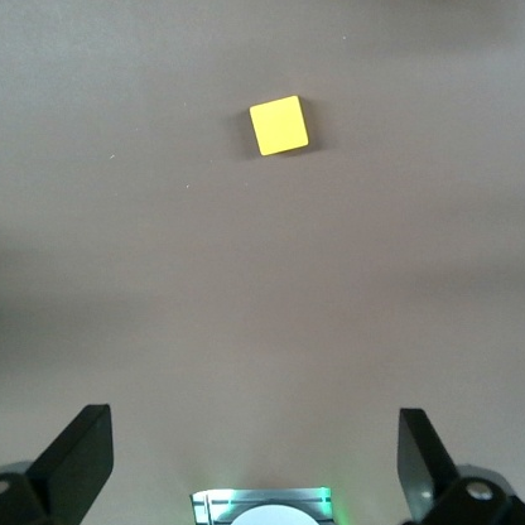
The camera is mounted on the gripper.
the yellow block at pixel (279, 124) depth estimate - 48.8 centimeters
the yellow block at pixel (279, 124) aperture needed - 4.9 centimeters
